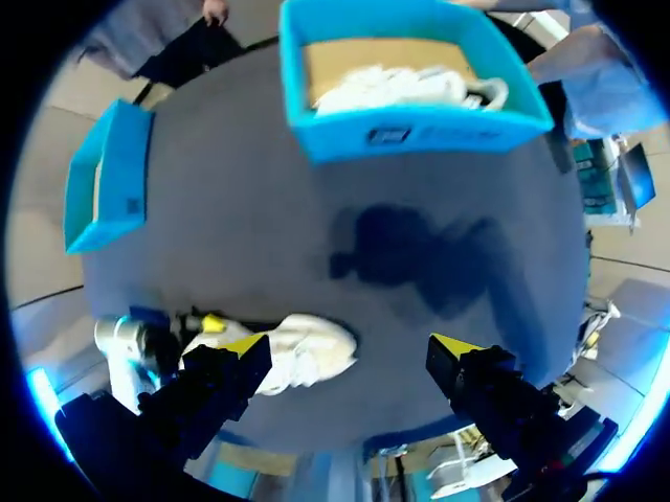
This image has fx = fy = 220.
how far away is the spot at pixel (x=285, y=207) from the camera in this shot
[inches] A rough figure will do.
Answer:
About 13 inches from the camera.
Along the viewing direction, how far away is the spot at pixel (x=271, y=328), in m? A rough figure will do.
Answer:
0.35 metres from the camera.
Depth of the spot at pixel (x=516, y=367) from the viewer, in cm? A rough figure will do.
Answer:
Depth: 36 centimetres.
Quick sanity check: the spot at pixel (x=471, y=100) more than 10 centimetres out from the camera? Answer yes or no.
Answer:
Yes.
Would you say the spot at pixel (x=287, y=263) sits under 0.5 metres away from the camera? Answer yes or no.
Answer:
Yes.
